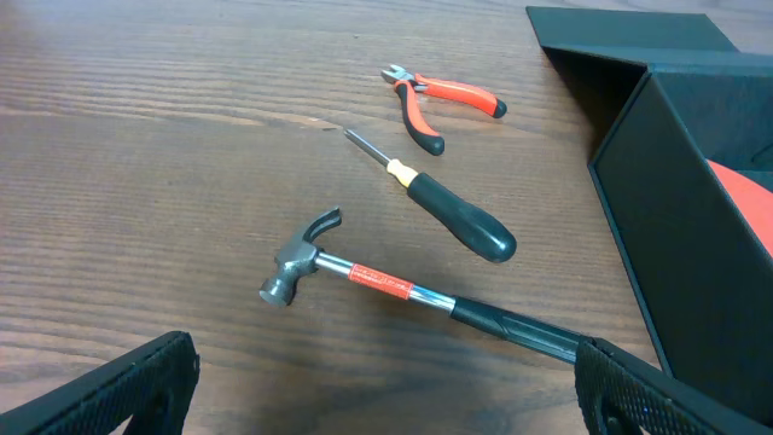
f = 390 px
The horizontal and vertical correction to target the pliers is 19 mm to the right and 30 mm up.
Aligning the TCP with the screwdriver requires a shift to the right.
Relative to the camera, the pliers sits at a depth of 322 mm.
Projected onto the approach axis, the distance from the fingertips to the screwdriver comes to 136 mm.
